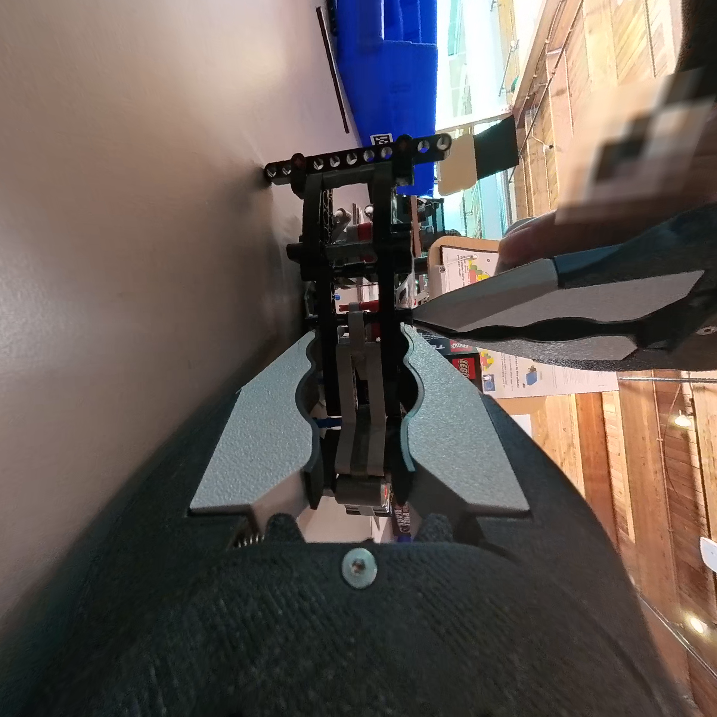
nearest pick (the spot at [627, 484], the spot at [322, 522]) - The spot at [322, 522].
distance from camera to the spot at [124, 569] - 0.05 metres.
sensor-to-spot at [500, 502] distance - 0.06 metres.
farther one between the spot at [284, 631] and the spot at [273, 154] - The spot at [273, 154].
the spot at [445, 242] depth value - 0.56 metres.
